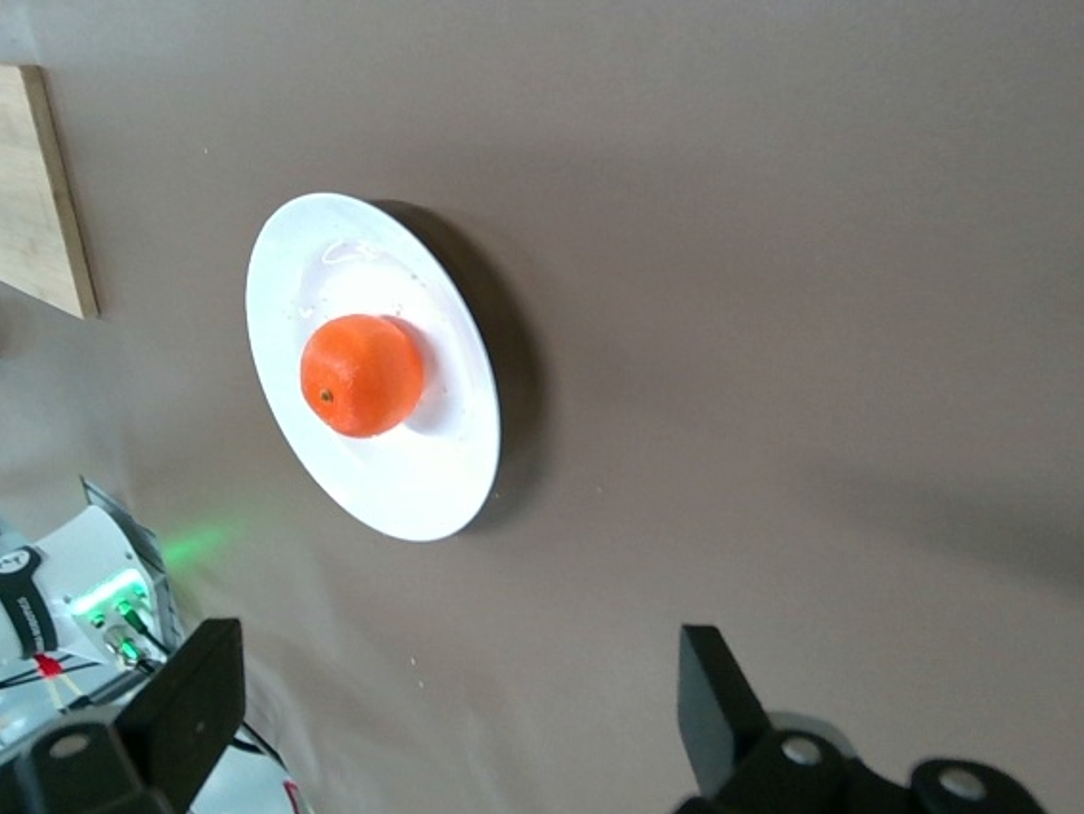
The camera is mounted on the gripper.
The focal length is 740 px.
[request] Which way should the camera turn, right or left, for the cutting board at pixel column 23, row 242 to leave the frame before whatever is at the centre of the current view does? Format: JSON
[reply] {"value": "right"}
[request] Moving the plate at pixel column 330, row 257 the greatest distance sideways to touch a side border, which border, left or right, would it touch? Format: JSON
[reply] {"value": "right"}
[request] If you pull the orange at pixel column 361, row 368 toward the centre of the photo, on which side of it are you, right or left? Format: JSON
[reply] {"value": "right"}
